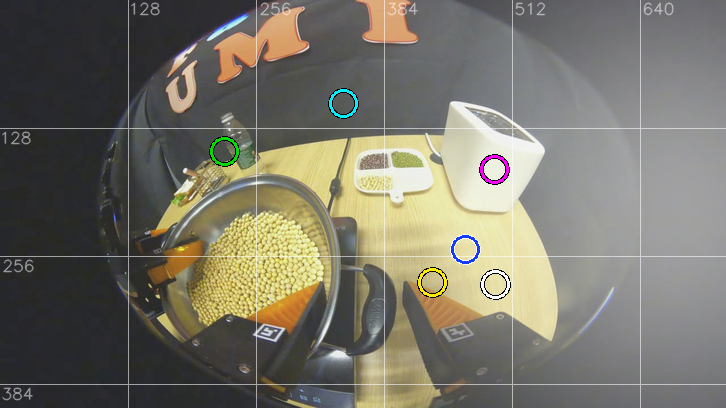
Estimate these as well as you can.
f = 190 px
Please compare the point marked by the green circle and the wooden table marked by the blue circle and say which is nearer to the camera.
The wooden table marked by the blue circle, it seems.

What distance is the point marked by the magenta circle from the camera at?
Maybe 7.7 inches.

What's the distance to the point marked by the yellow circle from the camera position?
The camera is 9.0 inches from the point marked by the yellow circle.

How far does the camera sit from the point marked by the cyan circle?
16.0 inches from the camera.

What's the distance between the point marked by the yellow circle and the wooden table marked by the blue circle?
About 3.2 inches.

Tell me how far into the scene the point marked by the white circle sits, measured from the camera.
The point marked by the white circle sits about 8.1 inches away.

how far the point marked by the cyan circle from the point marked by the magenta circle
Estimated: 16.4 inches.

